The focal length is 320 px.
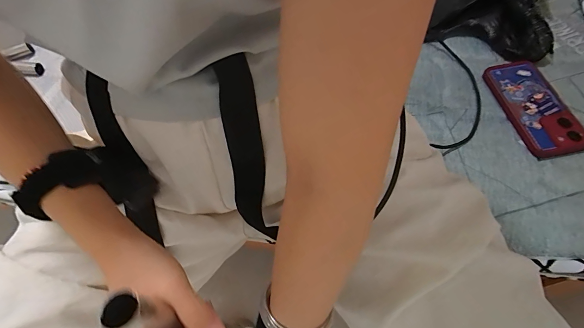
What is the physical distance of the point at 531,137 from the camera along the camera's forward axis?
42.6cm

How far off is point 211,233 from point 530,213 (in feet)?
1.27

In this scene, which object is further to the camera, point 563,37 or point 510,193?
point 563,37

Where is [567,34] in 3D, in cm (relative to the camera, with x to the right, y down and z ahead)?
(45.3, -21.3, 51.0)

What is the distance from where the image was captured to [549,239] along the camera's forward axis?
1.214 ft

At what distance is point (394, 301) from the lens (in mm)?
303

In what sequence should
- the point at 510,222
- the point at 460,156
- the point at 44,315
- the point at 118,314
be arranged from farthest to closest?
the point at 460,156 → the point at 510,222 → the point at 44,315 → the point at 118,314

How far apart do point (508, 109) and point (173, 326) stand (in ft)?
1.61

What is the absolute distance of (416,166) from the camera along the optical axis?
33.2 cm

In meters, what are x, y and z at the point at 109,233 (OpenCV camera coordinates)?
(-0.134, 0.051, 0.243)

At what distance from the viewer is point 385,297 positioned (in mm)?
308

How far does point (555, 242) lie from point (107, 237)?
1.537 ft

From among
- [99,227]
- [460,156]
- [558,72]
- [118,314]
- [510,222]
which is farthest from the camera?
[558,72]

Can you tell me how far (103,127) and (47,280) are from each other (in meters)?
0.17

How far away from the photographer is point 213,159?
30.5cm

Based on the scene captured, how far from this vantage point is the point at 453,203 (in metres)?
0.31

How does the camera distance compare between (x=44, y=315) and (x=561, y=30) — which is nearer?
(x=44, y=315)

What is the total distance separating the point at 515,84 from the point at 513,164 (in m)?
0.14

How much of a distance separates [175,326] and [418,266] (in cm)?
20.7

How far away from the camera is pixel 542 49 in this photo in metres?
0.49

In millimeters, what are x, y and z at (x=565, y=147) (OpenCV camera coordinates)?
(367, -22, 415)

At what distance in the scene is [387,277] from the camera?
0.30 metres
